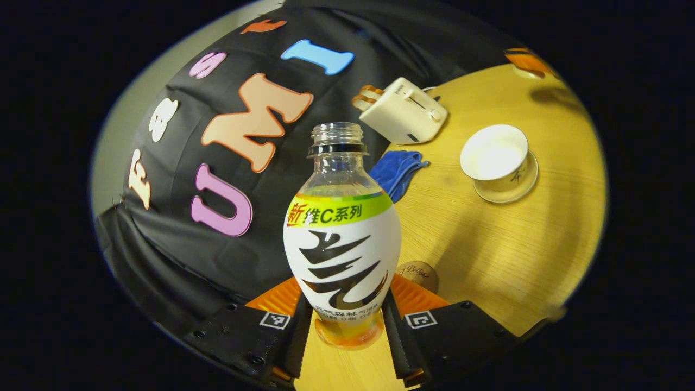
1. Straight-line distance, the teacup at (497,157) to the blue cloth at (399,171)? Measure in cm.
27.0
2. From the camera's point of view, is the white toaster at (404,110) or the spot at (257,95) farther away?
spot at (257,95)
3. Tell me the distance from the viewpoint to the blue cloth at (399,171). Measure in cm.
40.8
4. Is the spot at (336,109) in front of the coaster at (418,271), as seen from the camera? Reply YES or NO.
NO
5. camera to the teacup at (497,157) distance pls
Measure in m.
0.144
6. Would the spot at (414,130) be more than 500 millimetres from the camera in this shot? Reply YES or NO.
NO
